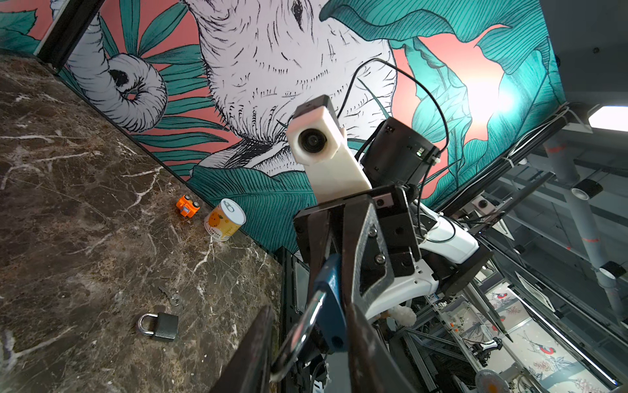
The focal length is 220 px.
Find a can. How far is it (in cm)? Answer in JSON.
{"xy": [223, 221], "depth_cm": 50.6}
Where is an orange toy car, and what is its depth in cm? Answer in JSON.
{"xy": [188, 208], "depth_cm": 48.2}
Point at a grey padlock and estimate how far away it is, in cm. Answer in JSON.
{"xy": [166, 325], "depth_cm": 30.9}
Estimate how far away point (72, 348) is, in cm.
23.4
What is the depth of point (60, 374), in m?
0.217
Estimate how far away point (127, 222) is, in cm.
37.6
